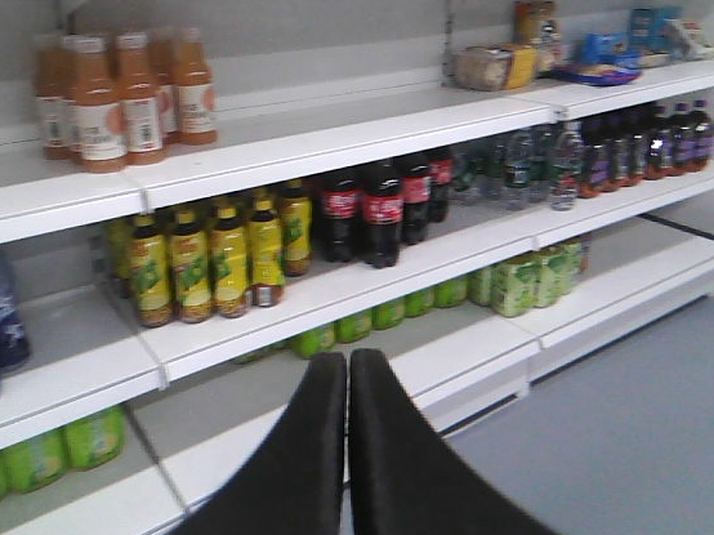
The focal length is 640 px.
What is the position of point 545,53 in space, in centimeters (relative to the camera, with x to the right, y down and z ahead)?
(49.0, -55.7, 166.0)

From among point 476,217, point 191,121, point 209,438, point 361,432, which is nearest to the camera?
point 361,432

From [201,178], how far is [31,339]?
1.600 feet

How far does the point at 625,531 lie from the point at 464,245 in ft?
2.313

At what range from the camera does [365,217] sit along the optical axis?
1.276 m

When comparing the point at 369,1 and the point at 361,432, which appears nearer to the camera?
the point at 361,432

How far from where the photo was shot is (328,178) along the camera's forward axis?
1213 millimetres

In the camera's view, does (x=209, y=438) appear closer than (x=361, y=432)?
No

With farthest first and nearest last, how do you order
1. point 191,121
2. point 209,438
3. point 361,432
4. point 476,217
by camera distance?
1. point 476,217
2. point 209,438
3. point 191,121
4. point 361,432

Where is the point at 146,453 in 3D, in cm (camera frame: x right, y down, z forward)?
(-40.8, 35.9, 125.3)

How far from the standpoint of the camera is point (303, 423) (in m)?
0.090

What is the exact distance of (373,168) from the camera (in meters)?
1.234

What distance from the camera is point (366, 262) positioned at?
1381 mm

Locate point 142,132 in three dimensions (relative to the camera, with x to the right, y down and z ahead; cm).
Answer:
(-32.5, -20.5, 95.8)

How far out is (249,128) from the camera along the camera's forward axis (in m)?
1.210

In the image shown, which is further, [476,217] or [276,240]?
[476,217]

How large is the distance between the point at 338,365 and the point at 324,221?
1207 mm

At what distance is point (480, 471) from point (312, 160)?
0.621 m

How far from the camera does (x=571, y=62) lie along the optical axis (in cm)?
175.1

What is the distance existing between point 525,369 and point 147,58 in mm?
1159

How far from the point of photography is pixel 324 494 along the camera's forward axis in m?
0.074

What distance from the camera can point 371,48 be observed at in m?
1.380

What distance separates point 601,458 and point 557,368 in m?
0.288
